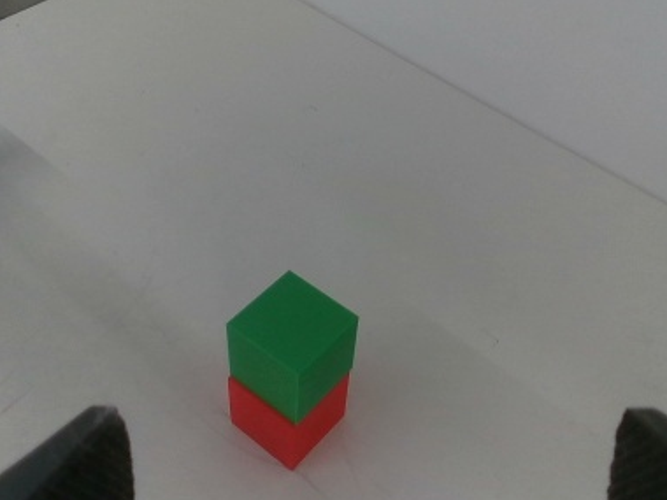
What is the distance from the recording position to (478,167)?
640 millimetres

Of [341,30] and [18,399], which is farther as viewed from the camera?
[341,30]

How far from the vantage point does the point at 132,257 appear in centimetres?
56.4

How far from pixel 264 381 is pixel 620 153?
387 mm

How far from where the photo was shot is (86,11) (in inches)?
29.28

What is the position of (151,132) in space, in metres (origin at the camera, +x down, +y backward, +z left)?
(-0.095, -0.645, 0.147)

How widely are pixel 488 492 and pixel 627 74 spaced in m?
0.336

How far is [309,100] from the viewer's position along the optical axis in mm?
680

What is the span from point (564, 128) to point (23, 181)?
440mm

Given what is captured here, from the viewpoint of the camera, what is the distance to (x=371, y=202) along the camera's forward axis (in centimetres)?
61.0

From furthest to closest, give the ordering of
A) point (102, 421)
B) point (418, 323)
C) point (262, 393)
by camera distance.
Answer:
point (418, 323), point (262, 393), point (102, 421)

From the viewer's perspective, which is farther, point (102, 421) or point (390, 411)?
point (390, 411)

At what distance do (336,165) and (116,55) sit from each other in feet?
0.761

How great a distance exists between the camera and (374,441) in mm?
483

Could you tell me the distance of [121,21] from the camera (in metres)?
0.736

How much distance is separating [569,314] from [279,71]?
0.329 m

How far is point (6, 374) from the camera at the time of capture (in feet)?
1.636

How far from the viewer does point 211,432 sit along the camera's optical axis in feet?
1.575

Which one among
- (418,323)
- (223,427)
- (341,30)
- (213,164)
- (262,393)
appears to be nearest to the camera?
(262,393)

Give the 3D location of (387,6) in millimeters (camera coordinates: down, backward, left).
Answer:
(-227, -740, -50)

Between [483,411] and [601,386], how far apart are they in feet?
0.276

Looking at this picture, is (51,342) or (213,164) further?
(213,164)

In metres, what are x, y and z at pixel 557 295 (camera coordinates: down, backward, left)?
(0.033, -0.567, -0.159)
